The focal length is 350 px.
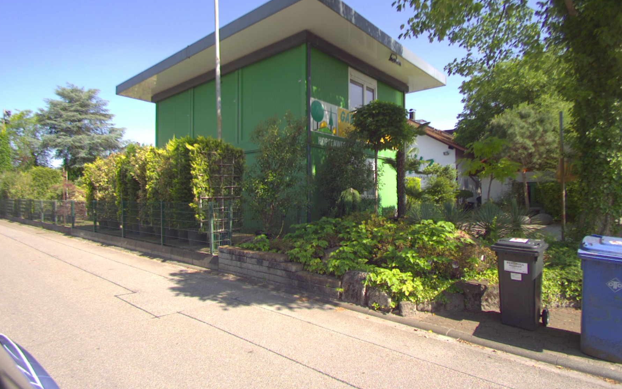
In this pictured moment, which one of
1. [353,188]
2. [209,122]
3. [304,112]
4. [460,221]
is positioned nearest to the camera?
[460,221]

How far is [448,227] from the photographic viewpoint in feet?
19.0

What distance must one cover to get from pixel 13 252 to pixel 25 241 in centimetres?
289

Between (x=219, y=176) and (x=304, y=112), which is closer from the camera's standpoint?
(x=219, y=176)

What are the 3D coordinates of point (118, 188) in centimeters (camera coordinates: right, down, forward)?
(-637, -18, 1137)

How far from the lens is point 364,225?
6194mm

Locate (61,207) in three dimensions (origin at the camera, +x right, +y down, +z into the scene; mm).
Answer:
(-10557, 511, 14483)

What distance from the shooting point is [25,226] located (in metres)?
18.6

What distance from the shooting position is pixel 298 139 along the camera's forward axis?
8.17 meters

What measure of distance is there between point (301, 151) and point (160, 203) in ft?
12.5

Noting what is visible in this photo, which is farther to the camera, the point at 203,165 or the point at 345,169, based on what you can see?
the point at 345,169

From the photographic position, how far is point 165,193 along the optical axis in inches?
345

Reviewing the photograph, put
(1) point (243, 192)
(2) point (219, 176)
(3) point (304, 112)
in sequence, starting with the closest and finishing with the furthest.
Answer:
(2) point (219, 176) < (1) point (243, 192) < (3) point (304, 112)

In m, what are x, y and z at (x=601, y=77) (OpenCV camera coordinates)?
(4.80, -1.87, 5.85)

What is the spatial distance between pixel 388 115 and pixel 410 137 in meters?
0.84

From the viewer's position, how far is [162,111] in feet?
49.1

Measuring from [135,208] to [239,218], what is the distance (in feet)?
13.0

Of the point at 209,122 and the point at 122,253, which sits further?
the point at 209,122

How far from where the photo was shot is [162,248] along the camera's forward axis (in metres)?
8.56

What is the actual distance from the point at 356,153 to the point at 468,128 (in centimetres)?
2033

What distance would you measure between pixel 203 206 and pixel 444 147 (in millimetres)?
24712

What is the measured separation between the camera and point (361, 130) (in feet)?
33.0

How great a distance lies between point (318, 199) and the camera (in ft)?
32.5
